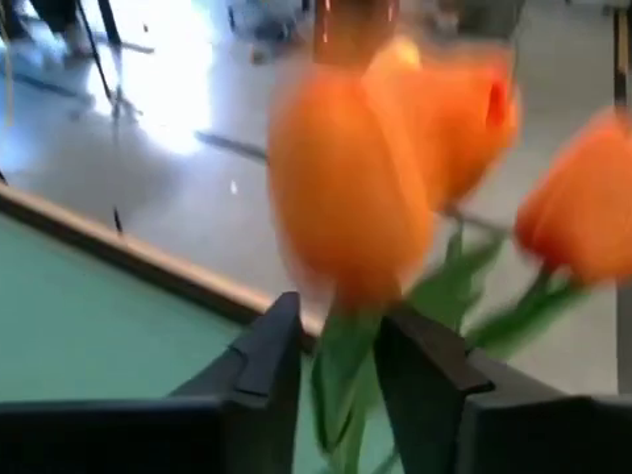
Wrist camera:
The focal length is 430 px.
EE vertical move in image to aim at the orange tulip at (x=593, y=219) = Up.
depth at the orange tulip at (x=593, y=219) = 11 cm.
the orange tulip at (x=593, y=219) left or right of hand = Right.
